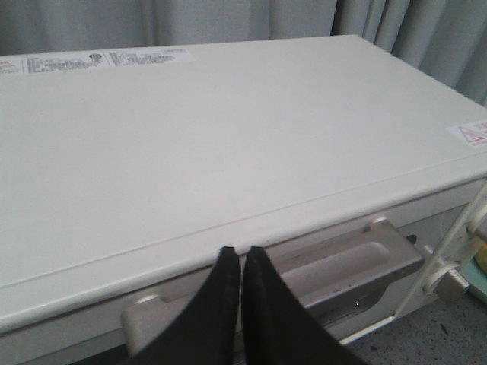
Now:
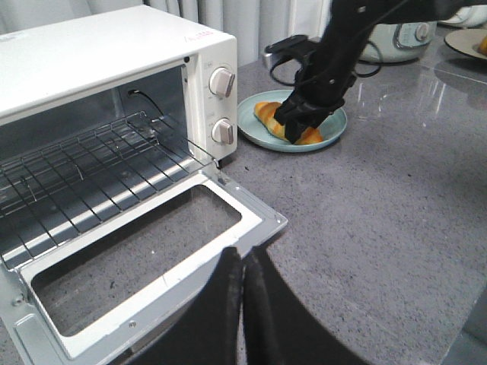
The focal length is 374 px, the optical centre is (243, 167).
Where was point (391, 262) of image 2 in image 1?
out of view
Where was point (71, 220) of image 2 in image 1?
out of view
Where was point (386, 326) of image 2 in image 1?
out of view
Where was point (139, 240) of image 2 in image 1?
out of view
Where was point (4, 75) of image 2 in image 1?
[146, 150]
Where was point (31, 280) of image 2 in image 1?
out of view
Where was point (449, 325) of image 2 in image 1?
out of view
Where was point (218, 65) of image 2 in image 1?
out of view
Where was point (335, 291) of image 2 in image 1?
out of view
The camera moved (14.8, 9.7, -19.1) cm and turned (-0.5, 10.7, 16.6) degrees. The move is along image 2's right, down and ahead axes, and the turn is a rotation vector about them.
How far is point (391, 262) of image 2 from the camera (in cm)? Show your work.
In image 1: out of view, so can't triangulate
Estimated depth ≈ 44.4 cm
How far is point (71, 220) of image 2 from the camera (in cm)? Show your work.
In image 1: out of view, so can't triangulate
Estimated depth ≈ 43.6 cm
